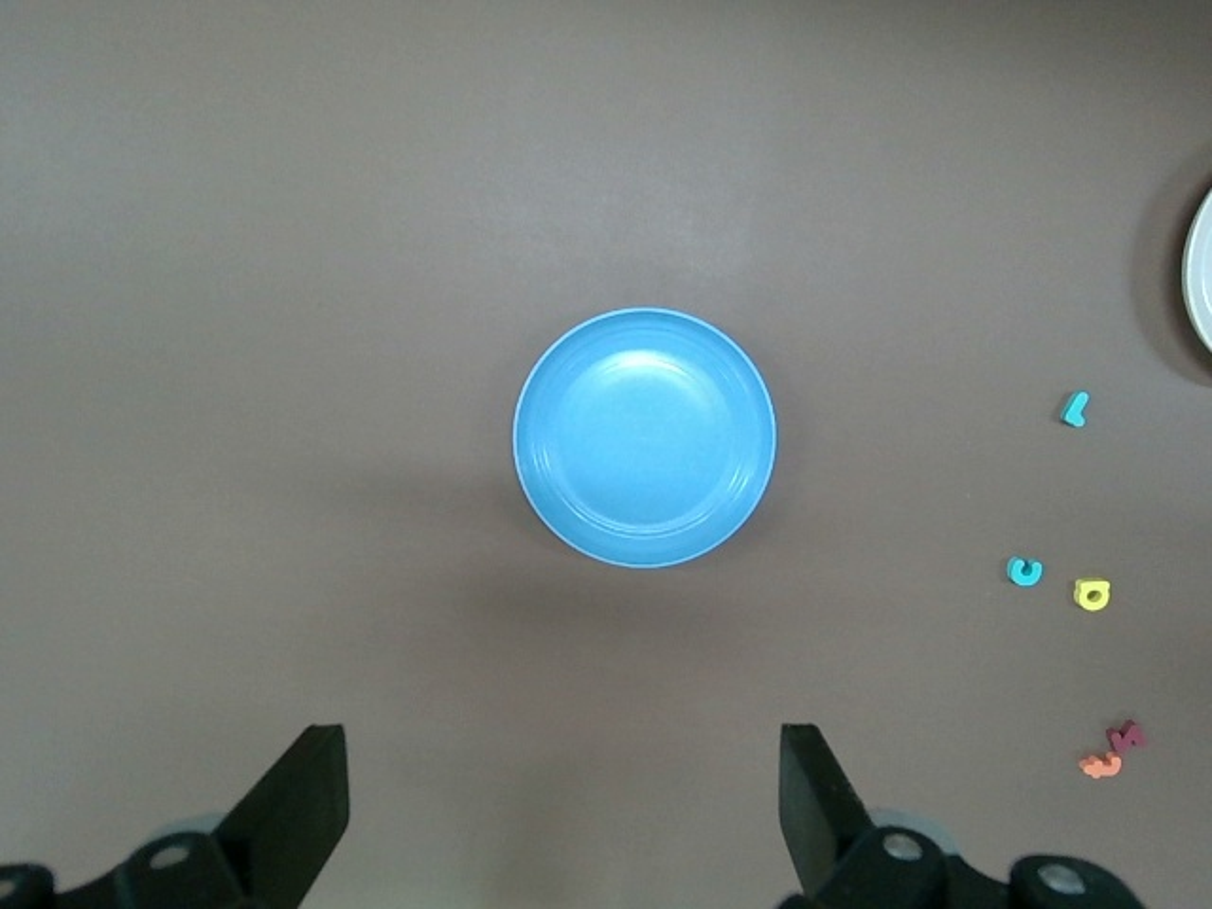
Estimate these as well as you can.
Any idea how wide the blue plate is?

About 197 mm, judging by the image.

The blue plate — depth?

Its depth is about 567 mm.

